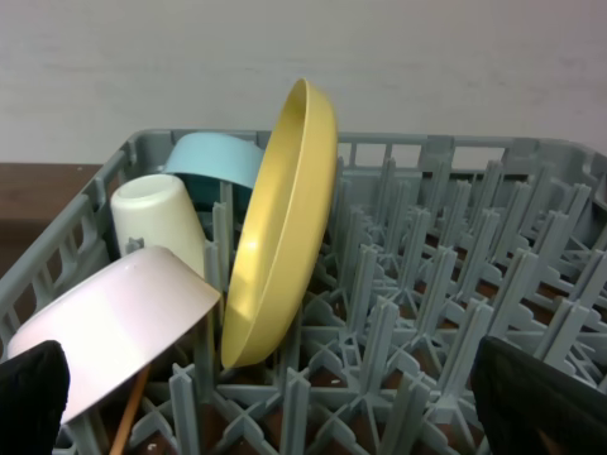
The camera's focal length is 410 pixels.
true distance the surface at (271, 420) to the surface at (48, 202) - 40.5 cm
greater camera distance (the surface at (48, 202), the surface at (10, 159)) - The surface at (10, 159)
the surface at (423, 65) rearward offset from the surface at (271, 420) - 31.0 cm
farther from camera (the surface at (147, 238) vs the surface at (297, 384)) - The surface at (147, 238)
